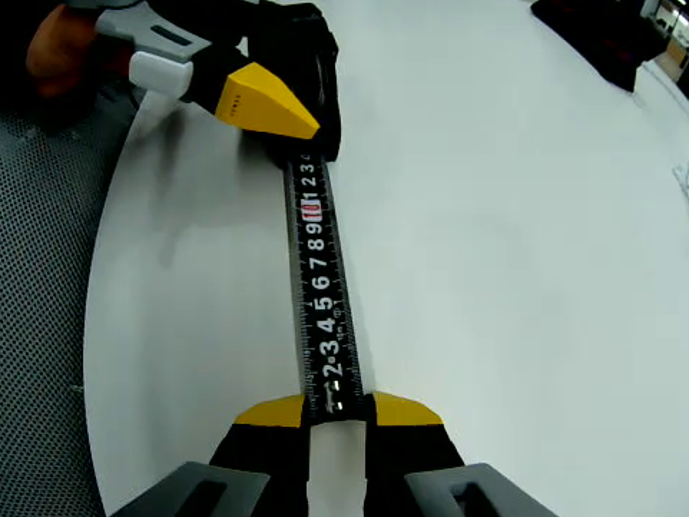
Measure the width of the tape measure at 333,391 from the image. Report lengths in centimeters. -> 2.2 centimeters.
